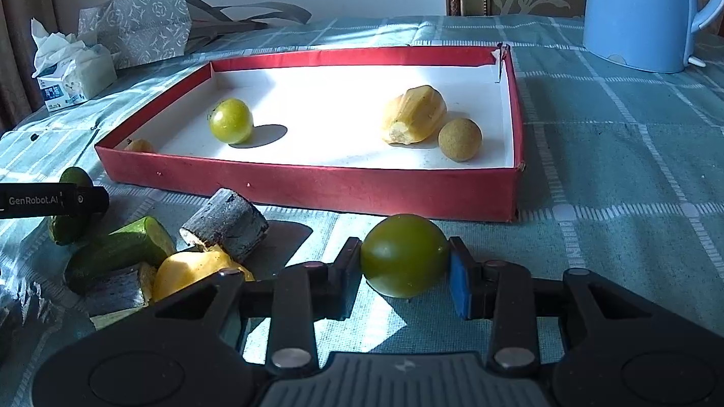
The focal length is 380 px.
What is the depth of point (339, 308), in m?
0.094
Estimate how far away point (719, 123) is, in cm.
26.8
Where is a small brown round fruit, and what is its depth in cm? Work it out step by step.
Pixel: (459, 139)
Edge pixels: (445, 124), (476, 155)
Size in the image = sqrt((476 - 445)^2 + (155 - 124)^2) = 44 px
Actual size ≈ 2.7 cm
Depth = focal length * actual size / size in the image = 380 * 2.7 / 44 = 23.3 cm
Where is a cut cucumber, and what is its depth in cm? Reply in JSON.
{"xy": [120, 251], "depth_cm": 14.8}
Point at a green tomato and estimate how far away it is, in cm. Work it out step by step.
Pixel: (404, 255)
Edge pixels: (399, 298), (409, 214)
Size in the image = sqrt((409 - 399)^2 + (298 - 214)^2) = 85 px
Actual size ≈ 3.0 cm
Depth = focal length * actual size / size in the image = 380 * 3.0 / 85 = 13.4 cm
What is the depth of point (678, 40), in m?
0.358
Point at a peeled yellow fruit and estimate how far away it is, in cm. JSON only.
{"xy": [415, 113], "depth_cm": 25.3}
